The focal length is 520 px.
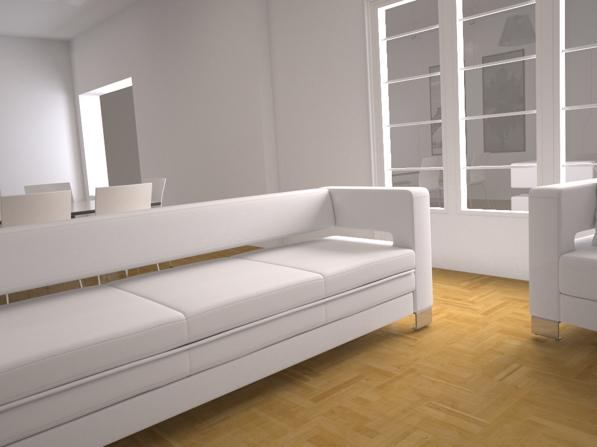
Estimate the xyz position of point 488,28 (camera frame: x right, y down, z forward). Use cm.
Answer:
(149, -145, 406)

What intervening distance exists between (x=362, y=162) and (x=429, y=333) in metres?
2.40

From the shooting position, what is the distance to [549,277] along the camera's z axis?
273cm

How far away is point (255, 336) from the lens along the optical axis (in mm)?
2211

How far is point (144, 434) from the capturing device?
2.10 m

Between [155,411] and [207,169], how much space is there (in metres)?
5.16

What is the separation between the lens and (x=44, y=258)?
222 centimetres

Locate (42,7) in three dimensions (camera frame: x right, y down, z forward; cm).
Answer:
(-384, -308, 777)

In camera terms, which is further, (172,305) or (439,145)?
(439,145)

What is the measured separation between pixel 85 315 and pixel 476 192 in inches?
130

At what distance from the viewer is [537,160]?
3863 mm

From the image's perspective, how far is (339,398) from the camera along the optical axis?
7.54 feet

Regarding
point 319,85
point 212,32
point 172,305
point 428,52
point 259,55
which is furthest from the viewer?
point 212,32

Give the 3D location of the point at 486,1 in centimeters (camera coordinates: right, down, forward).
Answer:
(147, -166, 405)

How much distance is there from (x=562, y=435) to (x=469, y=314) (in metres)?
1.43

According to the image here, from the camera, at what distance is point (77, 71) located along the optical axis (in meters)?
9.77

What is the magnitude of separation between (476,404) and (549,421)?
0.92 feet

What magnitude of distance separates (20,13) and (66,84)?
204 cm

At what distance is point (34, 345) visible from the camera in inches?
67.1

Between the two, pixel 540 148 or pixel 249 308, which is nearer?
pixel 249 308

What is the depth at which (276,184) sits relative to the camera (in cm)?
609

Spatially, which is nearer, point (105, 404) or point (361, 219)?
point (105, 404)

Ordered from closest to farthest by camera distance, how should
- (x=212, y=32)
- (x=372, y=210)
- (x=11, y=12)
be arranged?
(x=372, y=210), (x=212, y=32), (x=11, y=12)
